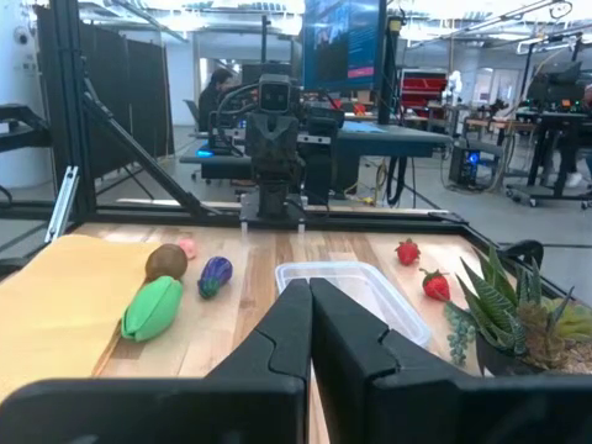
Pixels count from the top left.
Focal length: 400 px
[INFO] the spot at (x=521, y=246) vs the spot at (x=174, y=82) nearer: the spot at (x=521, y=246)
[INFO] shallower of the spot at (x=359, y=363) and the spot at (x=364, y=297): the spot at (x=359, y=363)
[INFO] the spot at (x=79, y=391) depth from viewpoint: 3 centimetres
[INFO] measured depth of the spot at (x=551, y=344): 32 centimetres
